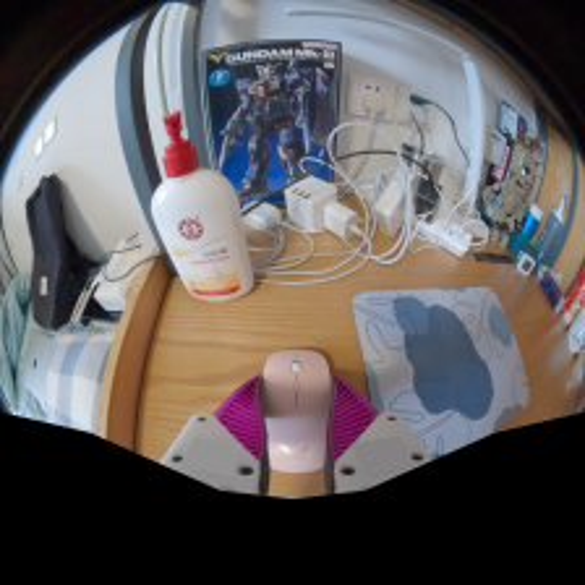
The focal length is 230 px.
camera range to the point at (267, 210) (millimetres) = 404
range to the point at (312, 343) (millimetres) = 265
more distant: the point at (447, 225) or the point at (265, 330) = point at (447, 225)
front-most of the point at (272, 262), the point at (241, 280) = point at (241, 280)
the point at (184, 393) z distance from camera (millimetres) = 225
